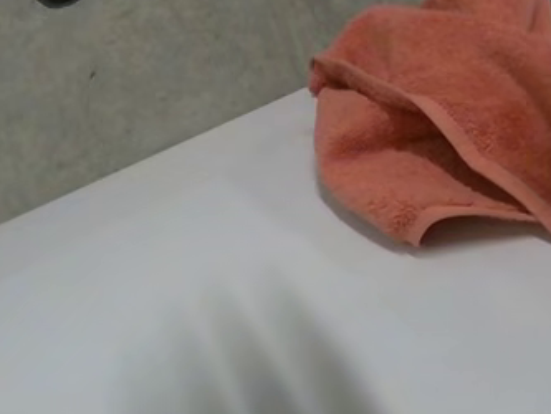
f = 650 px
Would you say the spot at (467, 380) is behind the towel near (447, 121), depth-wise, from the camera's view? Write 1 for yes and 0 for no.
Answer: 0
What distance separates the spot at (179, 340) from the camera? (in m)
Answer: 0.337 m.
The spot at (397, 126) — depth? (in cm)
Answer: 37.8 cm.
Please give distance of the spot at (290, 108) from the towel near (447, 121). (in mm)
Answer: 342 mm.
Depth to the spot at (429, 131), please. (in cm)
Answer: 36.9 cm.
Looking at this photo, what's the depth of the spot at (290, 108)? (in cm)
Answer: 65.7 cm.
